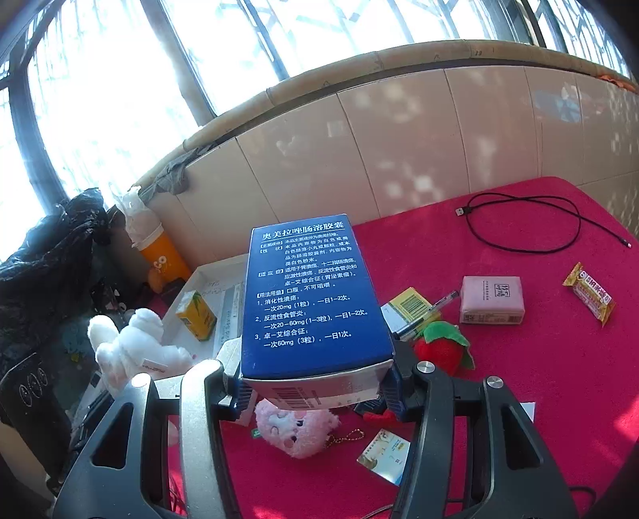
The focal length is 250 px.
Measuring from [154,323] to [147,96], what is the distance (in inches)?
29.46

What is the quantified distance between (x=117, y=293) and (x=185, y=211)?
28.0cm

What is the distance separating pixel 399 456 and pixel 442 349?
99 millimetres

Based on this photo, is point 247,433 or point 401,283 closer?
point 247,433

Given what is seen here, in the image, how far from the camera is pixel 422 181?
0.41 m

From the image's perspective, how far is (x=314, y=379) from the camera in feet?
0.23

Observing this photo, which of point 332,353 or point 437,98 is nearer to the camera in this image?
point 332,353

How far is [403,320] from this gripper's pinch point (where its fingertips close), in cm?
15.2

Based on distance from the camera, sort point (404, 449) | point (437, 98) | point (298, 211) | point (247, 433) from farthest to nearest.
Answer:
point (298, 211), point (437, 98), point (247, 433), point (404, 449)

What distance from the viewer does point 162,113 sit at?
1.708 ft

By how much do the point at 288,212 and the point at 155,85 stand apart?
1.941 feet

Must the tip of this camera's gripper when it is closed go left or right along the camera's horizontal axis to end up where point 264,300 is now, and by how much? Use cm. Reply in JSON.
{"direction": "left", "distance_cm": 2.0}

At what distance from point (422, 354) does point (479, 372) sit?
7.1 centimetres

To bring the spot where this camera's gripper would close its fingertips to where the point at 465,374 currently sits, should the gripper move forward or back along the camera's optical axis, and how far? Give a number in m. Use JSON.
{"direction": "forward", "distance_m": 0.059}

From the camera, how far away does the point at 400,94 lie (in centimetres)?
32.5

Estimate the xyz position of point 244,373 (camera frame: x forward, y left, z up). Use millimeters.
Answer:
(71, 23, -36)

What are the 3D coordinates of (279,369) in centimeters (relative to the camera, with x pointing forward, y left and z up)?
(7.1, 1.2, -3.4)

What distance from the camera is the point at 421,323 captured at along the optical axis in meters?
0.23

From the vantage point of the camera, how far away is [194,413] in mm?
53

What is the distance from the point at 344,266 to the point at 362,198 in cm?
37.9

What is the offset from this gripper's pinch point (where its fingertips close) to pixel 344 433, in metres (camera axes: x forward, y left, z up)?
(0.065, -0.026, -0.130)

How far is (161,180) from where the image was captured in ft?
1.50

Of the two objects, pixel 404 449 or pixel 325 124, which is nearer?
pixel 404 449

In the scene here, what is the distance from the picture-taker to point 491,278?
22.4 centimetres

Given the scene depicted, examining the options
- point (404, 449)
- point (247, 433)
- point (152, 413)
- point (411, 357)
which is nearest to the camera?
point (152, 413)

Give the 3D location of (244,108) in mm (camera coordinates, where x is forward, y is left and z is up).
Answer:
(391, 137, 291)

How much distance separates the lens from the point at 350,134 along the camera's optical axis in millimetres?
381
